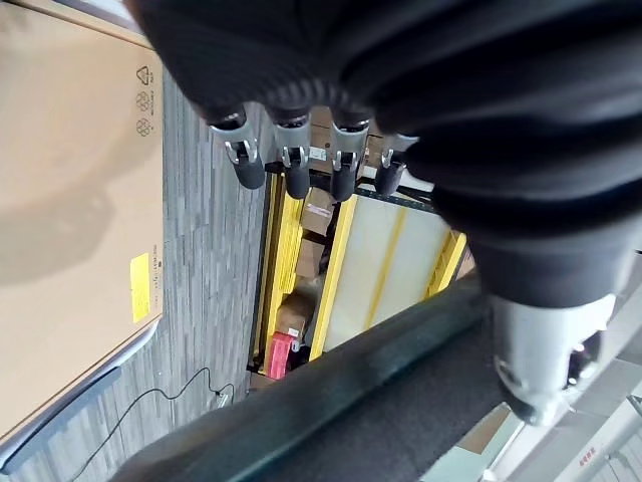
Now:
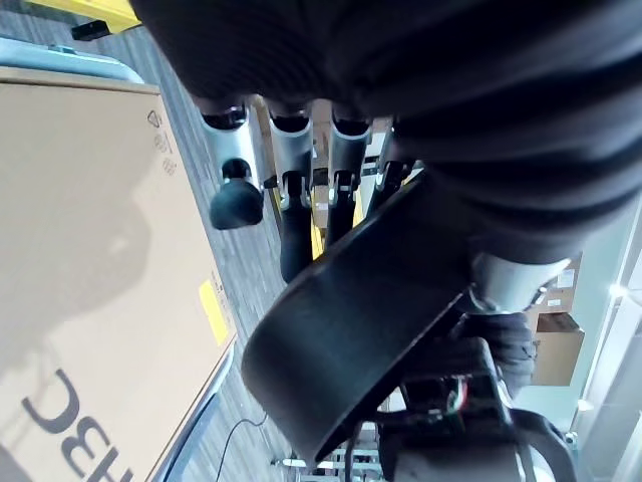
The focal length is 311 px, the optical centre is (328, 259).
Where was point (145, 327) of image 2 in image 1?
[50, 286]
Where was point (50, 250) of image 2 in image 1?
out of view
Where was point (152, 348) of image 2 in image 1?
[51, 309]
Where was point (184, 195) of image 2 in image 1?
[150, 161]
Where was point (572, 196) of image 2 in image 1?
on the gripper
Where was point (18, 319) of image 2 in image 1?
out of view
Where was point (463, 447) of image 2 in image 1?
out of view
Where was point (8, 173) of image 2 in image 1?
out of view
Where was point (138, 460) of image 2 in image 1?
out of view
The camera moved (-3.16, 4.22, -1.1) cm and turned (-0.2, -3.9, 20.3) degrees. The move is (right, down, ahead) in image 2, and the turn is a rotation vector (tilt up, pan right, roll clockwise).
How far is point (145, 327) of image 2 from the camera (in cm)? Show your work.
Same point in image 1: (50, 286)
Lens distortion: small
With the camera's turn undone = (50, 286) rotated by (0.2, 3.9, -20.3) degrees = (110, 370)
Parallax in y = 370 - 327 = 43 px
Pixels from centre = 370 - 259 = 111 px
Depth = (focal length * move down - pixels from centre * move ahead) / parallax = (311 * 4.22 - 111 * (-1.1)) / 43 = (1312.42 - (-122.1)) / 43 = 1434.52 / 43 = 33.4 cm
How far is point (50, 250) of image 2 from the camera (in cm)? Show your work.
Same point in image 1: out of view, so can't triangulate
Depth ≈ 25.4 cm
